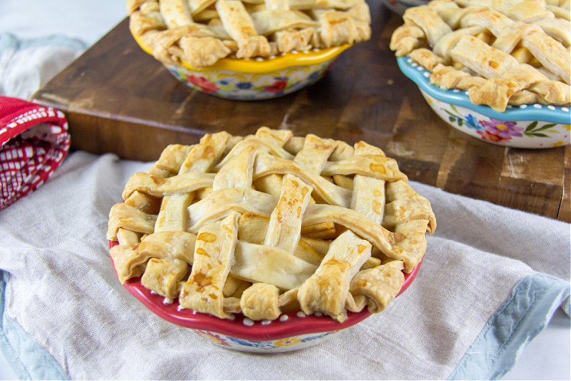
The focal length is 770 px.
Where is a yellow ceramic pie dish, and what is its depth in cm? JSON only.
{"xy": [256, 74], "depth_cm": 53.3}
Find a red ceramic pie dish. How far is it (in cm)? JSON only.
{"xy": [246, 327], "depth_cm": 36.1}
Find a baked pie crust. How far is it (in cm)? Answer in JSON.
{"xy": [271, 226], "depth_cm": 38.6}
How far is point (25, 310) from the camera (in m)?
0.443
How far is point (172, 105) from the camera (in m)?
0.588
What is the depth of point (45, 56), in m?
0.693
